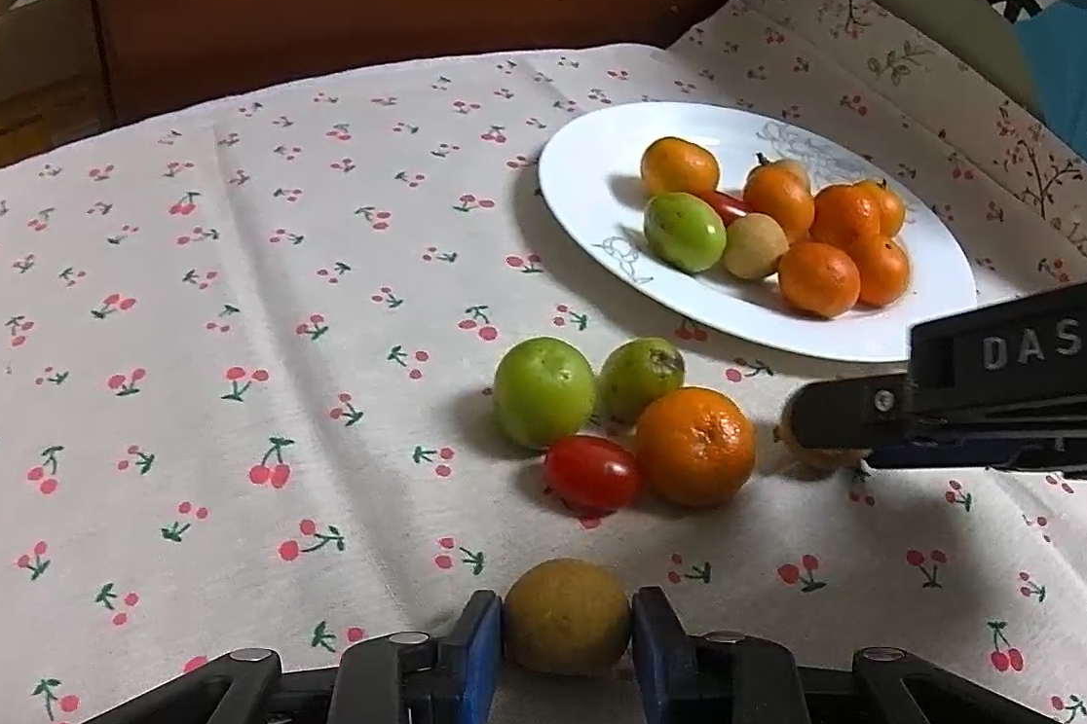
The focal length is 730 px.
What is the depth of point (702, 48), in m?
0.445
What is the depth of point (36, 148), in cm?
43.2
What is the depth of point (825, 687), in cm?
9.4
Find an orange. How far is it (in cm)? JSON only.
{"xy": [693, 442], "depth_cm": 19.2}
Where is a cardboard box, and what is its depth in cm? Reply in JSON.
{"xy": [22, 55], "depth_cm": 37.1}
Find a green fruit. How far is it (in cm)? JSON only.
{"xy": [542, 389], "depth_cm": 19.6}
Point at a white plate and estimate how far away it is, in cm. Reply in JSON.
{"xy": [590, 183], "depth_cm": 30.2}
